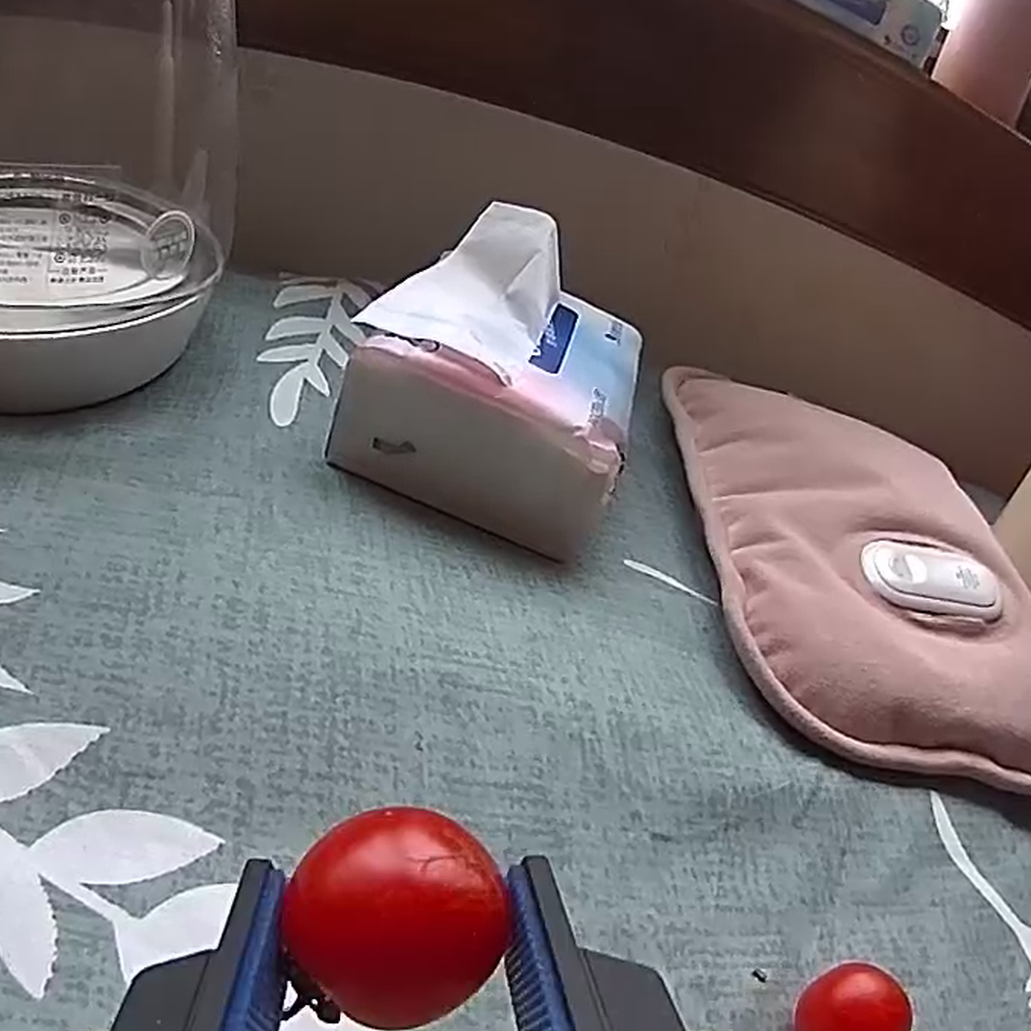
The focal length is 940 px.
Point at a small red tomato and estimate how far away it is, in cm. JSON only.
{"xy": [392, 916], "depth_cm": 10.8}
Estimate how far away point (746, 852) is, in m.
0.228
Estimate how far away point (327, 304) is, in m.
0.402
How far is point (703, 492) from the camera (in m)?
0.339
